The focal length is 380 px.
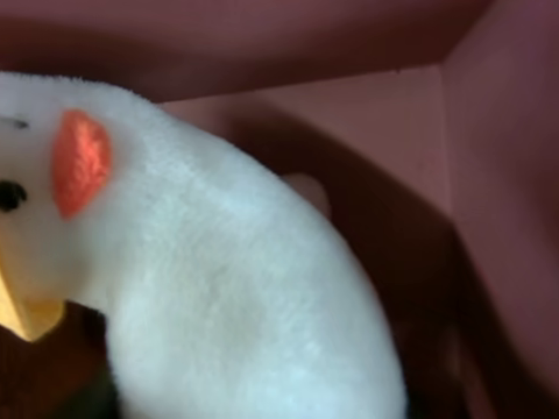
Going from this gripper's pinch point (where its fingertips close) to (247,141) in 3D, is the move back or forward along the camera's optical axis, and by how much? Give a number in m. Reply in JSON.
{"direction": "forward", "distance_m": 0.030}

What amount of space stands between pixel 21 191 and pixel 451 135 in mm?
111

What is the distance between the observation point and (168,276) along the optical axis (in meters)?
0.07

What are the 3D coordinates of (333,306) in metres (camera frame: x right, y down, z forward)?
(0.009, 0.017, 0.067)

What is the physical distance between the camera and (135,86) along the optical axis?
0.11m

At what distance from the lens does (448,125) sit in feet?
0.38

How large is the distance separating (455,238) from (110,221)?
9.8 cm

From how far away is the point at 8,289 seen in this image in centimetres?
6.7

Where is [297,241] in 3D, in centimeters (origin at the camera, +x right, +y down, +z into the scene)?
(0.3, 0.6, 7.0)

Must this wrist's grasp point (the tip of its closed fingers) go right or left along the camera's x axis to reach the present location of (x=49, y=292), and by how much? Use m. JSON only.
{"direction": "left", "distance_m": 0.038}

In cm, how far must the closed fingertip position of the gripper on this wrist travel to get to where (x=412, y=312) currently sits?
5.5

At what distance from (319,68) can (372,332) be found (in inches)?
3.05

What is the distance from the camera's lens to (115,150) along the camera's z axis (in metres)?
0.07

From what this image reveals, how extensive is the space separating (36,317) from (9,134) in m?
0.04

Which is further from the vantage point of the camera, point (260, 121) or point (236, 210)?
point (260, 121)

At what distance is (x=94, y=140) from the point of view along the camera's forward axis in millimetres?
68

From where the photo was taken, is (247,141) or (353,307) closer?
(353,307)

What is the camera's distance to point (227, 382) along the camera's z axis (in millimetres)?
63

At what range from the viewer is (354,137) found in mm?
120

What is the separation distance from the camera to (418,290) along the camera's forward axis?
0.12 meters

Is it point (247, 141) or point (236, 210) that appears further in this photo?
point (247, 141)

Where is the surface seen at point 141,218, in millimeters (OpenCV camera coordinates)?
(-26, 2, 70)

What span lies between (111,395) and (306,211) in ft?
0.16

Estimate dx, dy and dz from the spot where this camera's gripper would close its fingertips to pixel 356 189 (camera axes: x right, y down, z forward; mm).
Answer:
(31, -41, 26)
